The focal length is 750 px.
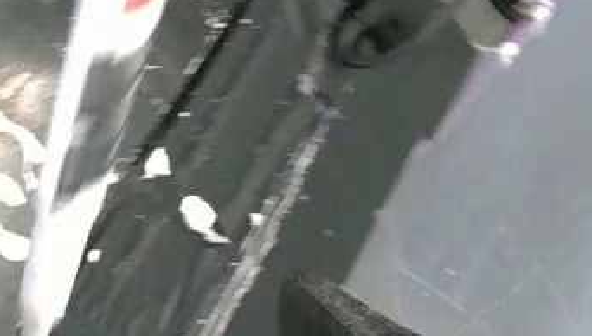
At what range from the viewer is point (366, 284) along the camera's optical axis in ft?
1.241

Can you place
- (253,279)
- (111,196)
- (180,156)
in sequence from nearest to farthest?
1. (111,196)
2. (180,156)
3. (253,279)

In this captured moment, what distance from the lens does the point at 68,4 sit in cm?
27.8

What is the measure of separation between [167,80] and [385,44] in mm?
124

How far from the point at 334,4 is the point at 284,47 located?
0.128 ft

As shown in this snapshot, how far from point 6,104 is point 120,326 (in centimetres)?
9.8

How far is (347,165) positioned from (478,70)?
4.44 inches

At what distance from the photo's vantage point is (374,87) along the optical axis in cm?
38.8

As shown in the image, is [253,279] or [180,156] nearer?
[180,156]

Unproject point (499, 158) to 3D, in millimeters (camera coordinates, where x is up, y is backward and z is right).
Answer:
(5, -451, 108)

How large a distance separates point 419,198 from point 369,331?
298 mm

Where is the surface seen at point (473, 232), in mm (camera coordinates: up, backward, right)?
(-35, -434, 91)

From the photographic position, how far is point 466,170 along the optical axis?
43.2 centimetres

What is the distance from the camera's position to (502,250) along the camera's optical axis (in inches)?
17.75

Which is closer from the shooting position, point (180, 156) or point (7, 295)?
point (7, 295)

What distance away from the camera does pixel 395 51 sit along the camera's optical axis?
391mm

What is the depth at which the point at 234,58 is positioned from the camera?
332mm

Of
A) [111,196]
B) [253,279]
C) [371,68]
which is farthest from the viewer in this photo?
[371,68]

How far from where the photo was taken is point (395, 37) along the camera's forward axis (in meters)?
0.388

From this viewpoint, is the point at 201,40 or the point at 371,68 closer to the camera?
the point at 201,40

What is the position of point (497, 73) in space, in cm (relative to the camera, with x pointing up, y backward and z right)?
(5.2, -45.3, 10.7)

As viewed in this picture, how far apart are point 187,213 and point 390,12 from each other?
14.7 cm

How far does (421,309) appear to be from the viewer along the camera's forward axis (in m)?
0.404
